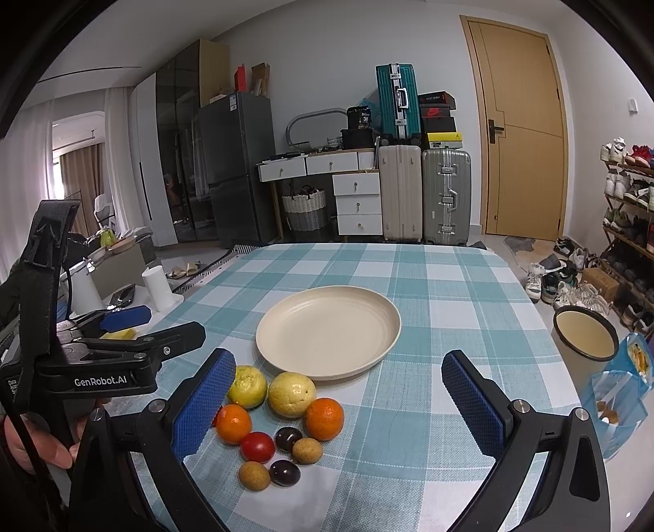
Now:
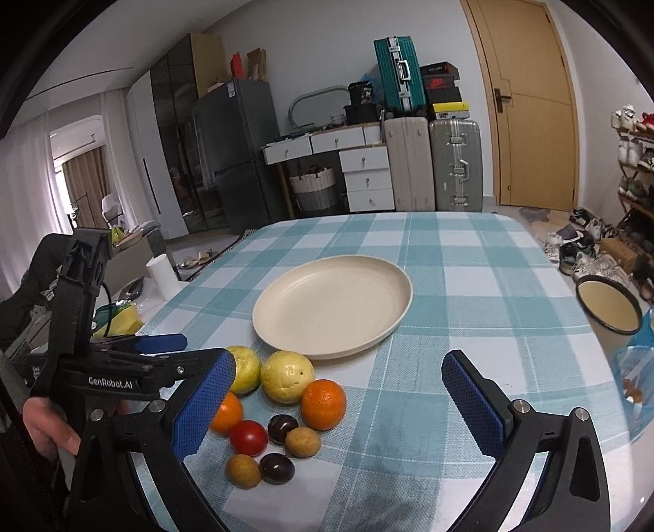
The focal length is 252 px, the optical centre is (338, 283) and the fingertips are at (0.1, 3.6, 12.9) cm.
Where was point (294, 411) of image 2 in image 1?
[297, 424]
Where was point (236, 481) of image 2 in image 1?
[247, 485]
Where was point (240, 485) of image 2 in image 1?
[251, 488]
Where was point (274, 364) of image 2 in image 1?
[282, 383]
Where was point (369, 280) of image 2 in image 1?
[362, 311]
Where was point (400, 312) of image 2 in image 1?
[390, 341]
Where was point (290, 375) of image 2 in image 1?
[297, 393]
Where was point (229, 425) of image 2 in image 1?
[240, 436]
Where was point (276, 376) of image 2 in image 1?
[284, 394]
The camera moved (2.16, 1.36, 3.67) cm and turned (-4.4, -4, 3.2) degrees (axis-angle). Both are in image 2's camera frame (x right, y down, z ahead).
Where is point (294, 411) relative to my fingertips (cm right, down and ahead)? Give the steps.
Match in image 1: (297, 424)
Lens distortion: large, but it has little effect on this depth
With the camera's turn undone = (297, 424) rotated by (4.4, 4, -3.2) degrees = (323, 400)
Shift in x = 323 − 294 = 29 px
Pixels from centre = 323 − 338 = -15 px
Depth = (focal length × move right − pixels from centre × move ahead) / shift = (252 × 2.16 − (-15) × 3.67) / 29 = (544.32 − (-55.05)) / 29 = 599.37 / 29 = 20.7 cm
Right of the camera ≈ -4.1 cm
Down from the camera ≈ 11.7 cm
Offset = (right, down, depth) − fingertips = (-4.1, 11.7, 20.7) − (0.1, 3.6, 12.9) = (-4.2, 8.1, 7.8) cm
Between the fingers? no
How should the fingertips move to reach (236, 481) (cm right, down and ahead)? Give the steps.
Match in image 1: (247, 485)
Lens distortion: too large to triangulate
Depth by eye ≈ 13.6 cm
Right of the camera ≈ -7.8 cm
Down from the camera ≈ 15.2 cm
Offset = (right, down, depth) − fingertips = (-7.8, 15.2, 13.6) − (0.1, 3.6, 12.9) = (-7.9, 11.6, 0.7) cm
Between the fingers? no
